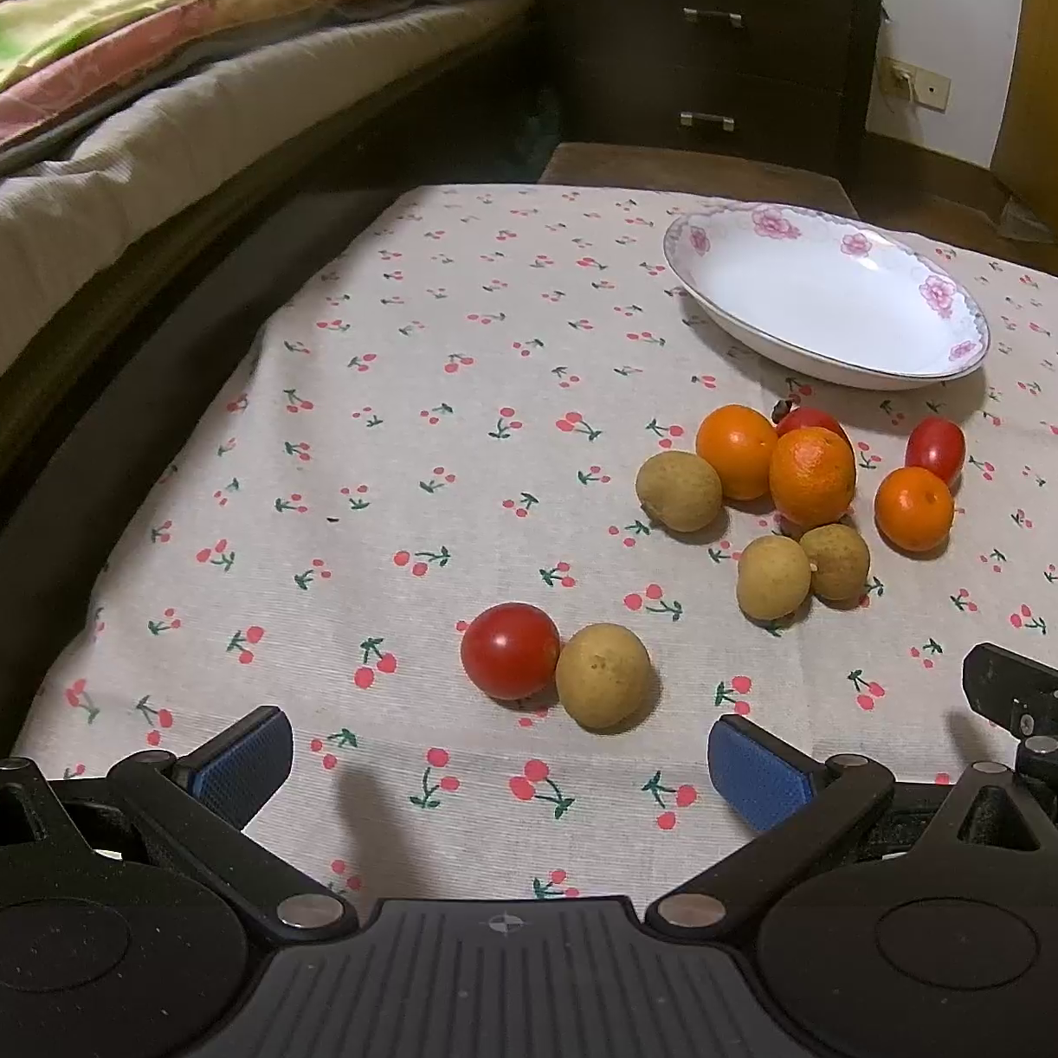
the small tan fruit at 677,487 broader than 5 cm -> no
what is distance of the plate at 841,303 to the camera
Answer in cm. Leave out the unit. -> 31.7
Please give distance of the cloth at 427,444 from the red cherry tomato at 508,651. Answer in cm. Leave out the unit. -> 11.5
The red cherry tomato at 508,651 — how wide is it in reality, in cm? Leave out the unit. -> 2.9
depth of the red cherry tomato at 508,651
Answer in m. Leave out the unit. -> 0.183
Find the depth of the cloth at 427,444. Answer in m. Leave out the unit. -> 0.264
